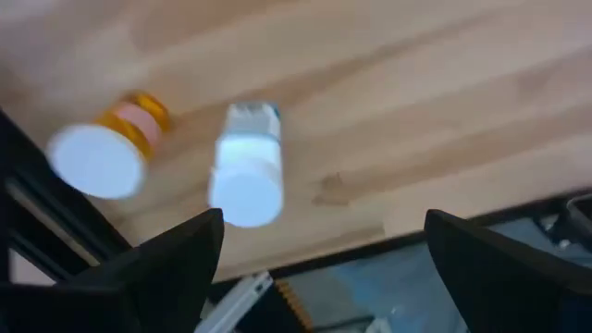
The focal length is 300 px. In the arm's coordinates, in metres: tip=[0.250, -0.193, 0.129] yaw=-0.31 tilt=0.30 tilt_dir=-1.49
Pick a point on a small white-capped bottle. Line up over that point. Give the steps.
Small white-capped bottle: pixel (245, 180)
Spot straight below the gripper: (293, 94)
Offset right in the image ~ -0.031 m
Offset up in the image ~ -0.014 m
Image right, in the arm's axes = (cos(yaw), sin(yaw)) = (cos(-0.31), sin(-0.31)) = (0.952, -0.305)
Image up, in the arm's axes = (-sin(yaw), cos(yaw)) = (0.305, 0.952)
Move = offset right * image right + offset up * image up = -0.031 * (0.952, -0.305) + (-0.014) * (0.305, 0.952) = (-0.034, -0.004) m
New position = tip + move = (0.250, -0.193) + (-0.034, -0.004) = (0.216, -0.197) m
Length of the move = sqrt((-0.034)**2 + (-0.004)**2) = 0.034 m
Lined up already (within 0.02 m)? 0.034 >= 0.02, so no
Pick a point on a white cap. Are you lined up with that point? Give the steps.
White cap: pixel (97, 162)
Spot straight below the gripper: (293, 94)
Offset right in the image ~ -0.110 m
Offset up in the image ~ -0.010 m
Image right, in the arm's axes = (cos(yaw), sin(yaw)) = (cos(-0.31), sin(-0.31)) = (0.952, -0.305)
Image up, in the arm's axes = (-sin(yaw), cos(yaw)) = (0.305, 0.952)
Move = offset right * image right + offset up * image up = -0.110 * (0.952, -0.305) + (-0.010) * (0.305, 0.952) = (-0.108, 0.024) m
New position = tip + move = (0.250, -0.193) + (-0.108, 0.024) = (0.142, -0.169) m
Length of the move = sqrt((-0.108)**2 + 0.024**2) = 0.111 m
Lined up (within 0.02 m)? 0.111 >= 0.02, so no
